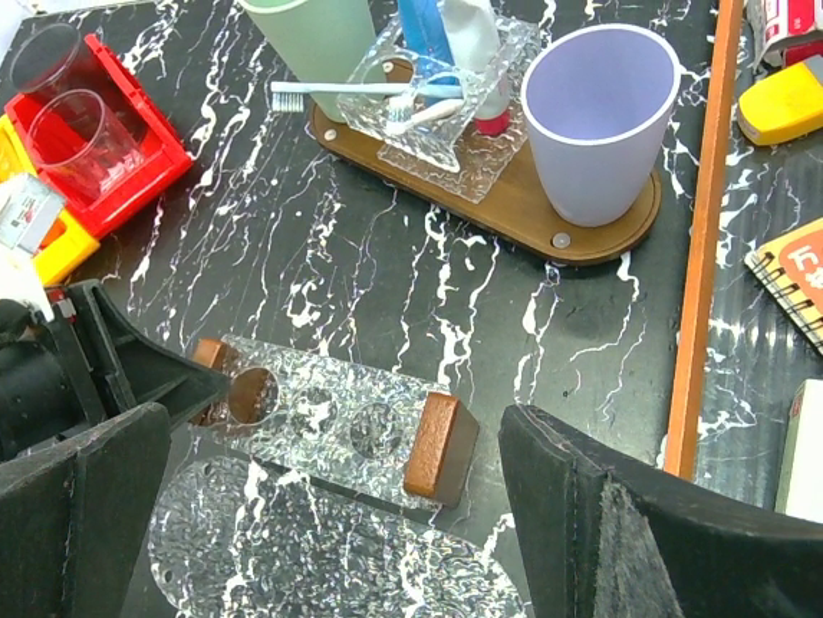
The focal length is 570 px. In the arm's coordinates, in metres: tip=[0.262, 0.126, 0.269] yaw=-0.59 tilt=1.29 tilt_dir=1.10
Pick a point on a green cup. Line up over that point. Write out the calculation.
Green cup: pixel (321, 36)
Where the gripper would land: (486, 511)
Offset right in the picture ≈ -0.066 m
Offset up in the picture ≈ 0.305 m
Picture right, in the arm's axes = (cos(yaw), sin(yaw)) = (cos(-0.59), sin(-0.59)) = (0.831, -0.556)
Picture up, in the arm's axes = (-sin(yaw), cos(yaw)) = (0.556, 0.831)
Move = offset right * picture right + offset up * picture up = -0.066 * (0.831, -0.556) + 0.305 * (0.556, 0.831) = (0.115, 0.290) m
New position = tip + move = (0.262, 0.126) + (0.115, 0.290) = (0.377, 0.416) m
Distance to move = sqrt(0.115^2 + 0.290^2) = 0.312 m
Already lined up (within 0.02 m)? 0.312 >= 0.02, so no
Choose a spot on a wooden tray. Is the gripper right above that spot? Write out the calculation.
Wooden tray: pixel (517, 211)
Where the gripper would land: (486, 511)
Offset right in the picture ≈ 0.045 m
Offset up in the picture ≈ 0.201 m
Picture right, in the arm's axes = (cos(yaw), sin(yaw)) = (cos(-0.59), sin(-0.59)) = (0.831, -0.556)
Picture up, in the arm's axes = (-sin(yaw), cos(yaw)) = (0.556, 0.831)
Move = offset right * picture right + offset up * picture up = 0.045 * (0.831, -0.556) + 0.201 * (0.556, 0.831) = (0.149, 0.142) m
New position = tip + move = (0.262, 0.126) + (0.149, 0.142) = (0.411, 0.268) m
Distance to move = sqrt(0.149^2 + 0.142^2) = 0.206 m
Lined up (within 0.02 m)? 0.206 >= 0.02, so no
